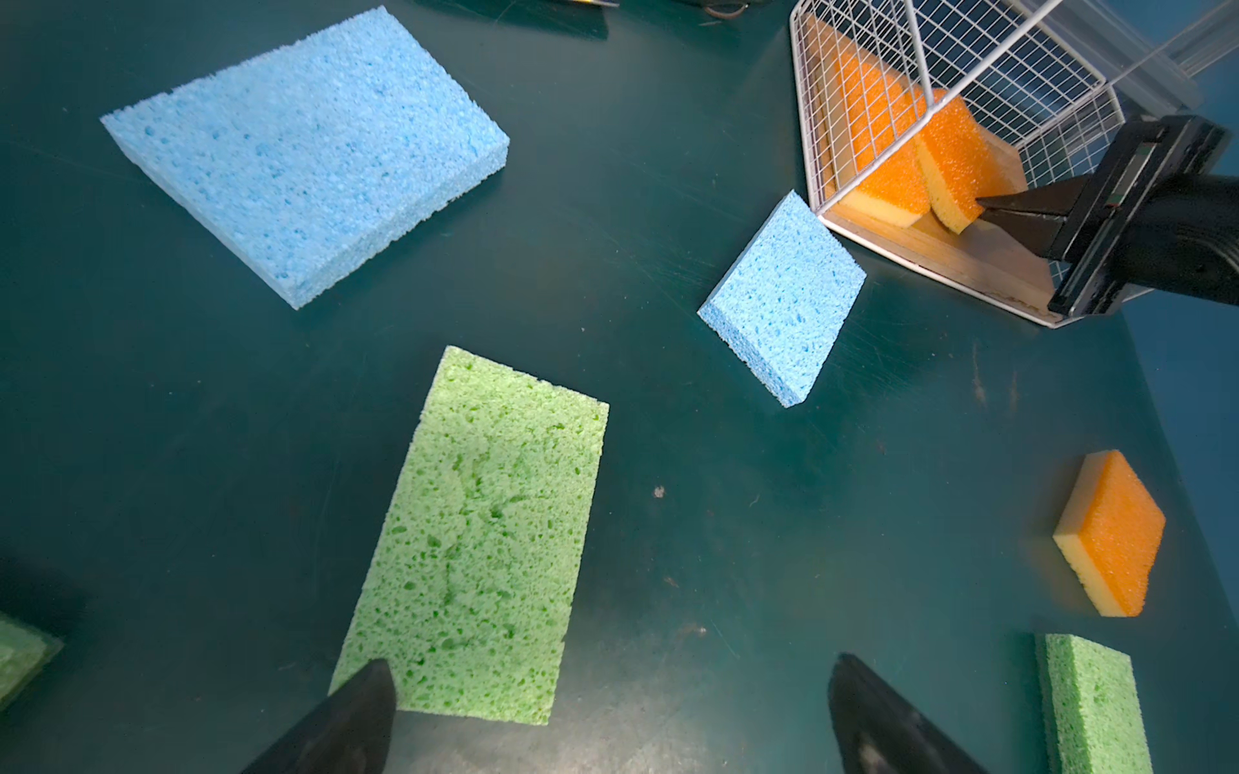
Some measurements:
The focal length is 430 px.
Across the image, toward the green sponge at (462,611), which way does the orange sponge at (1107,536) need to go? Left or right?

left

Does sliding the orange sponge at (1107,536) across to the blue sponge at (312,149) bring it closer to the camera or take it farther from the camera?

closer

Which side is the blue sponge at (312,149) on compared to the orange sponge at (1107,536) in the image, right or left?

left

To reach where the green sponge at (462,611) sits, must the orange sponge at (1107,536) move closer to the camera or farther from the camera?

closer

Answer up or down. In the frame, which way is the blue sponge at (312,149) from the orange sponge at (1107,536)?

up

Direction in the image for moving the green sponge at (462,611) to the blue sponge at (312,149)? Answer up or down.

up

